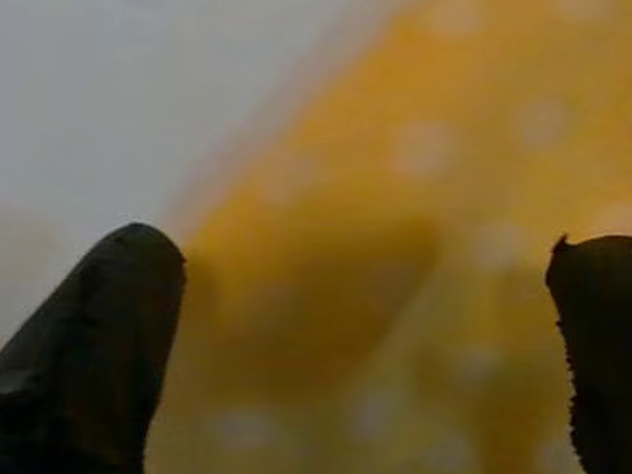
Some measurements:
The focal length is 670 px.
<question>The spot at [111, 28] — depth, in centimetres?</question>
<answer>13.1 cm.</answer>
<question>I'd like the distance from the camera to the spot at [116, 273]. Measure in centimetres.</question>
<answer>8.4 cm.</answer>
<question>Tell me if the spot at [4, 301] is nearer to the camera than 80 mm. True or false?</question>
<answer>False.</answer>
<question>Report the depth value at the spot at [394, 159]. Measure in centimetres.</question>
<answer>12.6 cm.</answer>
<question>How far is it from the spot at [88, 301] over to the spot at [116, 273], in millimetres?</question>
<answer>8 mm.</answer>
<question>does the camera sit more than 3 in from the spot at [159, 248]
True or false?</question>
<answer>True.</answer>
